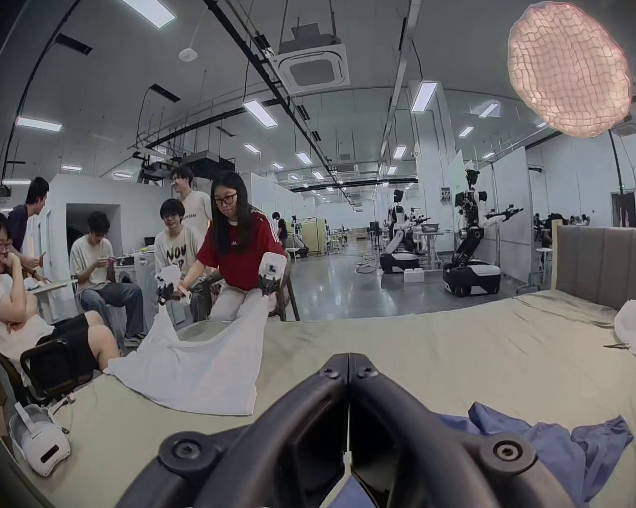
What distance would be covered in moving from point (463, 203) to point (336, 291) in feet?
7.197

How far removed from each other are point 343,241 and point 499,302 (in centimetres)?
662.0

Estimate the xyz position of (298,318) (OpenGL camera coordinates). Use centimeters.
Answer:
(-16.7, -52.1, -181.4)

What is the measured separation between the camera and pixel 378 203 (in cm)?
720.6

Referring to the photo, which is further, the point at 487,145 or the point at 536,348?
the point at 487,145

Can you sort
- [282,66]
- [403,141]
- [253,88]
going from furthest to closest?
[403,141] > [253,88] > [282,66]

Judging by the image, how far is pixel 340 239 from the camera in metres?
7.446

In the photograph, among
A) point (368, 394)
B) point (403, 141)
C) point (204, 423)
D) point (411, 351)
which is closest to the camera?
point (368, 394)

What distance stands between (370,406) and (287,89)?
13.659 ft

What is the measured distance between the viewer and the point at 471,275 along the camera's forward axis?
219.4 cm

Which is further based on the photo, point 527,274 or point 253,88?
point 253,88

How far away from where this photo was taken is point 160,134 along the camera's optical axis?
5851 millimetres

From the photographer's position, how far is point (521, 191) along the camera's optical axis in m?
2.006

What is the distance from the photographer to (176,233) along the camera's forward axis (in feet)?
5.690

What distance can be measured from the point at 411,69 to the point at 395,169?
339.7 cm

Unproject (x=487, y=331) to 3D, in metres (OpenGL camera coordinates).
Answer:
(0.596, -0.281, -0.644)

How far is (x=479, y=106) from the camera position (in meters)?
5.003

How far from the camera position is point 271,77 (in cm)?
352.8

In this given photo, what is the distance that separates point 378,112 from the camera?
6.048 meters

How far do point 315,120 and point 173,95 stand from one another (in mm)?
4487

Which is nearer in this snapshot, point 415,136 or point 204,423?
point 204,423

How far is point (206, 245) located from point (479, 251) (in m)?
4.241

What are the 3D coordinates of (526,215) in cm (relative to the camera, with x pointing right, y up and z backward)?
(248.4, 48.6, -198.3)
